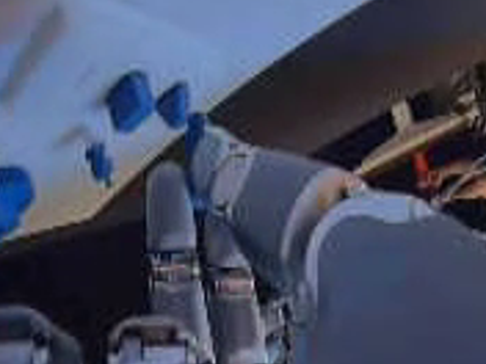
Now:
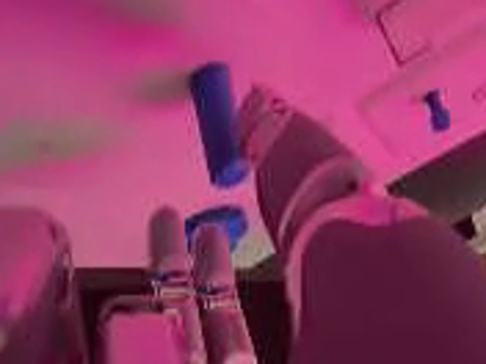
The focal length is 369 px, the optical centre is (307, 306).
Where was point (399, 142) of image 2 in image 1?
[217, 30]
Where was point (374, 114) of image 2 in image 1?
out of view
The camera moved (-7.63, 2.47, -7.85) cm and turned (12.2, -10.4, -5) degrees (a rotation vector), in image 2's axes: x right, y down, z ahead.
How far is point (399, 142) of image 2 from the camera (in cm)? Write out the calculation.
Same point in image 1: (217, 30)
Lens distortion: too large to triangulate
Depth ~ 27.1 cm
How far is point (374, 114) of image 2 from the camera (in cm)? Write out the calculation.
Same point in image 1: out of view, so can't triangulate
Depth ~ 22.3 cm
